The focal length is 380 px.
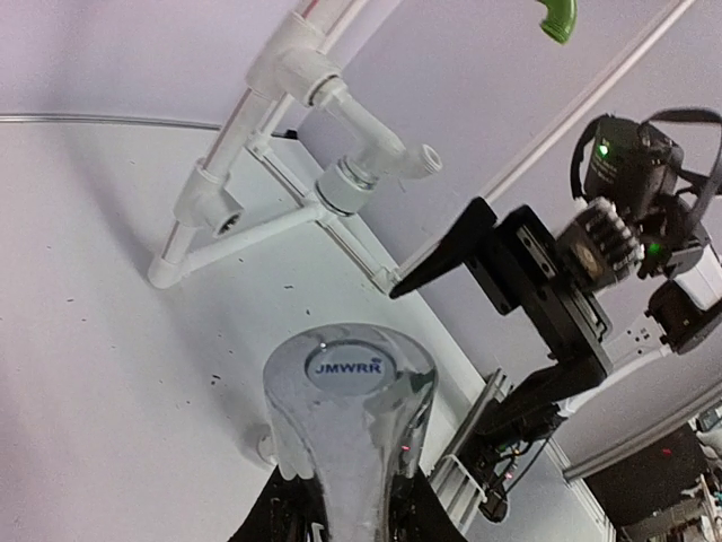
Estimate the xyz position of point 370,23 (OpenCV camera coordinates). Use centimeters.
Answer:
(4.4, -55.0, 76.1)

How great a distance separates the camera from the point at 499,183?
0.550 meters

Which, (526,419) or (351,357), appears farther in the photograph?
(526,419)

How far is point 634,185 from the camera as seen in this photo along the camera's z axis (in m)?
0.201

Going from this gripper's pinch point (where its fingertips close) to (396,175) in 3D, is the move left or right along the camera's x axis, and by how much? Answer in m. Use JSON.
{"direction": "right", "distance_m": 0.030}

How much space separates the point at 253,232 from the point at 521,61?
1.941 ft

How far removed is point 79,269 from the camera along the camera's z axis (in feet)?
1.131

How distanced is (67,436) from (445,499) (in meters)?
0.456

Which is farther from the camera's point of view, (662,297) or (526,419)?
(526,419)

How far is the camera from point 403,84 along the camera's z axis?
2.537 ft

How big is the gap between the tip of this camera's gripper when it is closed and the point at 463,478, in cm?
50.7

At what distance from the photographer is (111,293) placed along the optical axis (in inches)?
14.05

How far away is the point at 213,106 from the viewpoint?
0.694 metres

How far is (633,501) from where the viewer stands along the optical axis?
100.0cm

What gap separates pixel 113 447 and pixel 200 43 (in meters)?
0.610

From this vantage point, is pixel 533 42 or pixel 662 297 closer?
pixel 662 297

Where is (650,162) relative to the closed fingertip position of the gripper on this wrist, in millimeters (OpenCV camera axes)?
(189, -116, 93)

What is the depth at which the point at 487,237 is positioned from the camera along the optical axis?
244 mm

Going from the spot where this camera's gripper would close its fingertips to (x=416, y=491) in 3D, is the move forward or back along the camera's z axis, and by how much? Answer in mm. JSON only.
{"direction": "back", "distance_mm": 30}

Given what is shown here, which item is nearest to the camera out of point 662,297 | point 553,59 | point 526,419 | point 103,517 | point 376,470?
point 376,470

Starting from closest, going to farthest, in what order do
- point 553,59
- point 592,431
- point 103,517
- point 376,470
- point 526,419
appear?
point 376,470 → point 103,517 → point 526,419 → point 553,59 → point 592,431

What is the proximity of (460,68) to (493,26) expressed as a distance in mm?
117

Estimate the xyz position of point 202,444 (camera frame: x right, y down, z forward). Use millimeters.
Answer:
(-143, 173, 324)

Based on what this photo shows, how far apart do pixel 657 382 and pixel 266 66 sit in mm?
824

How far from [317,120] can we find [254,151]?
0.257 metres

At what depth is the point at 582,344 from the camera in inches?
7.66

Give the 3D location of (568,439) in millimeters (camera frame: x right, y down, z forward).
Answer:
(470, 380, 683)
